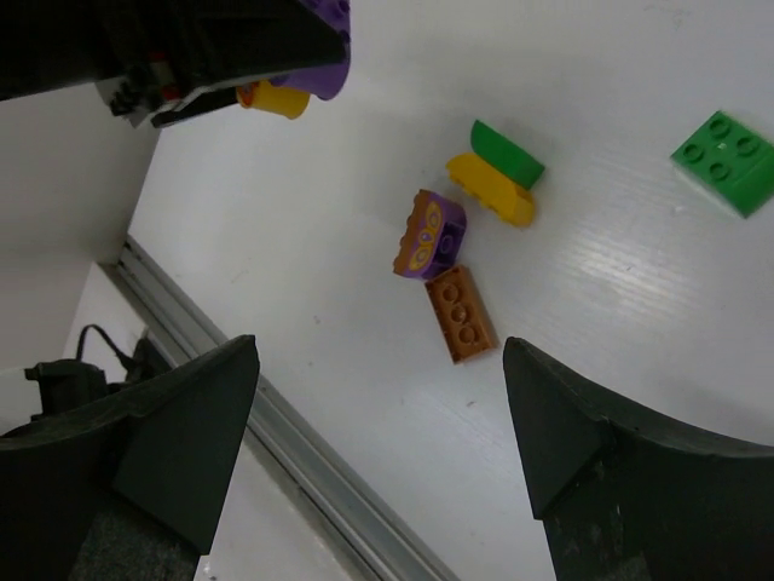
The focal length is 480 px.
To carry the yellow lego near (498, 194) over to the green square brick near (729, 157), should the arm head toward the left side of the frame?
(a) yes
(b) no
Answer: (b) no
If each half of the frame held a separate inventory, which half's inventory, left or right, would be missing the green square brick near (729, 157)?
(a) left
(b) right
Answer: (a) left
